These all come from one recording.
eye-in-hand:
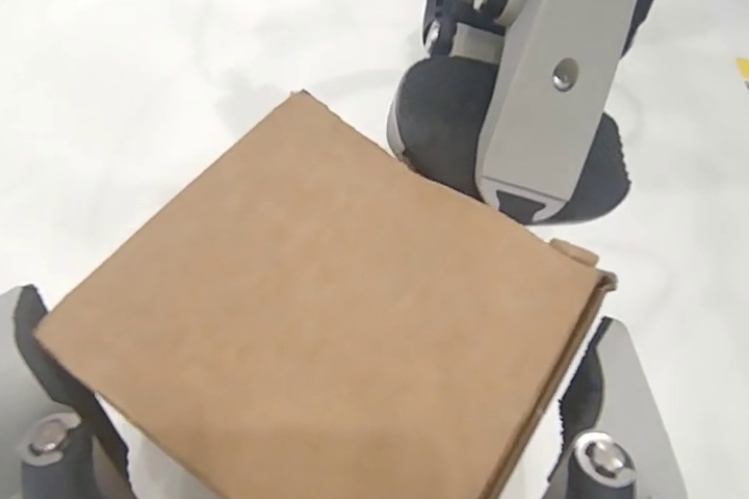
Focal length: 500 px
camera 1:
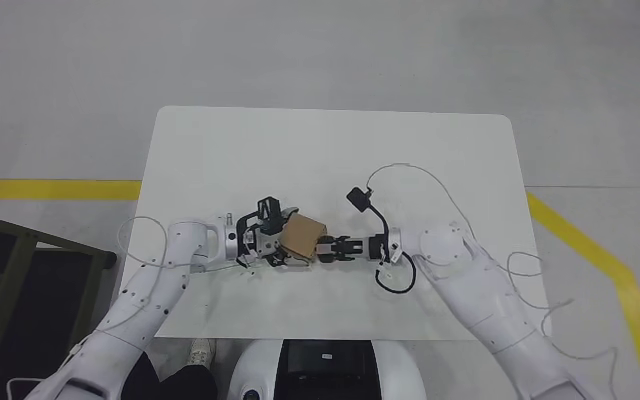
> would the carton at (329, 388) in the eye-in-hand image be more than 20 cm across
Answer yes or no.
no
